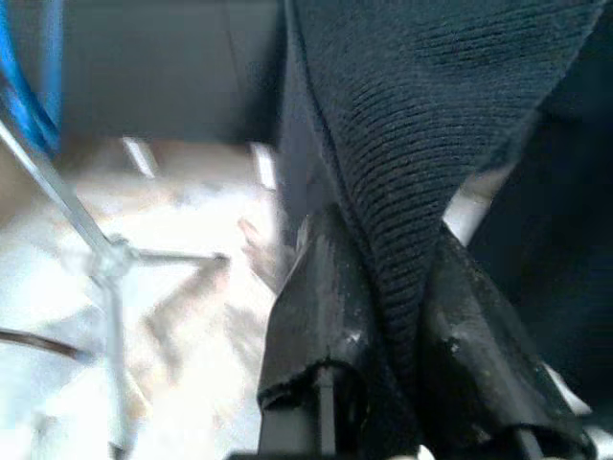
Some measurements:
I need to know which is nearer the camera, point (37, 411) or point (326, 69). Point (326, 69)
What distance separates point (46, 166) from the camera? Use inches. 20.1 inches
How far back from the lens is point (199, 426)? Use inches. 29.6 inches
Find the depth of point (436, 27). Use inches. 3.1 inches
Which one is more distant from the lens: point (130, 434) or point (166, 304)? Point (166, 304)
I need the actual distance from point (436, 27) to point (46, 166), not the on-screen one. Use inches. 22.6 inches
